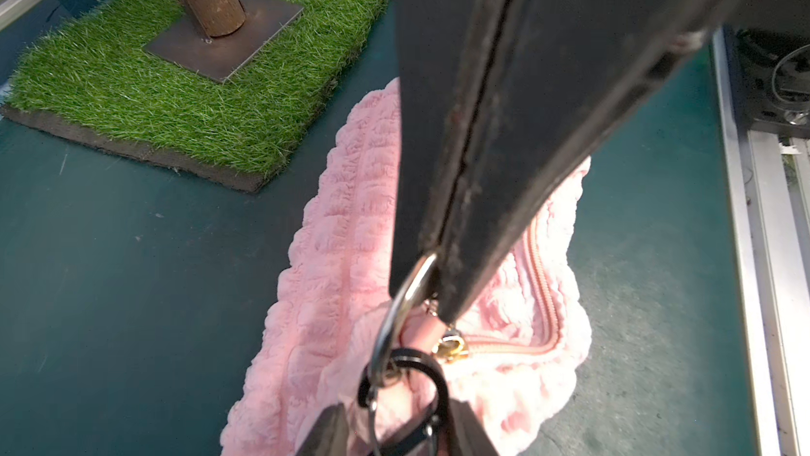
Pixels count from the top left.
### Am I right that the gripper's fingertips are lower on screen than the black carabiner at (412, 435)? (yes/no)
No

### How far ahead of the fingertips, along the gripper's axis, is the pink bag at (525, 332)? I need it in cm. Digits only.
2.7

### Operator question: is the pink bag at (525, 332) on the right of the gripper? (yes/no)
Yes

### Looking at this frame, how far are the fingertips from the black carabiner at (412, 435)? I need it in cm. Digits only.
2.3

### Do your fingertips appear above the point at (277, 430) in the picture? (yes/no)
Yes

